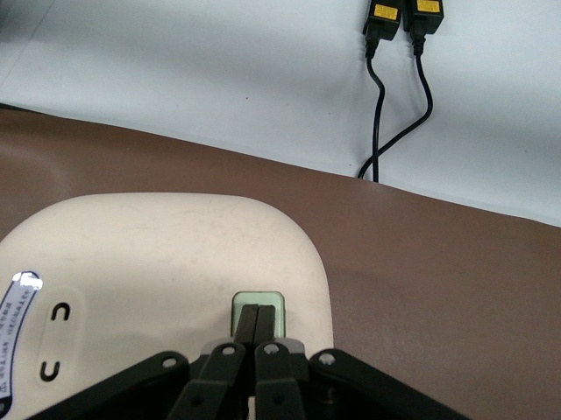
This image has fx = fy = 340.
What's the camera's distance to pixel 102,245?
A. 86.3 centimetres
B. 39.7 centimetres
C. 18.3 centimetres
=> C.
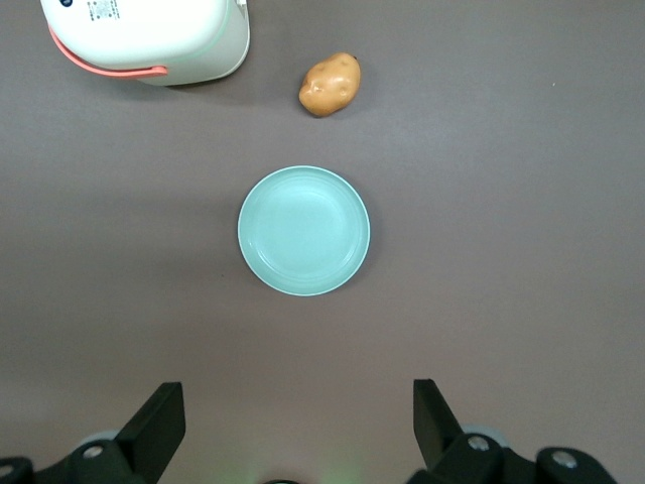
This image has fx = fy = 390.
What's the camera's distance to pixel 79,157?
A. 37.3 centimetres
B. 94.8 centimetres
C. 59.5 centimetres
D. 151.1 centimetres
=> C.
